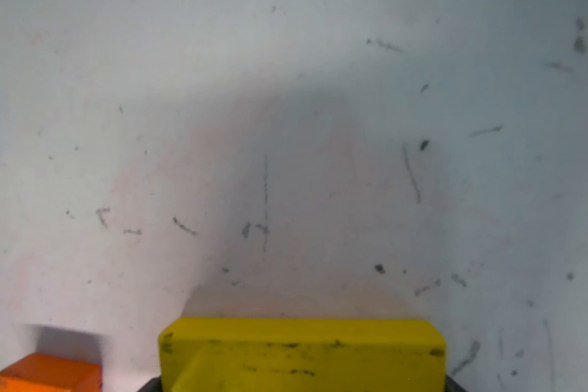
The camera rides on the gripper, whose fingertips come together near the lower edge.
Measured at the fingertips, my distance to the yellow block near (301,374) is 18 mm.
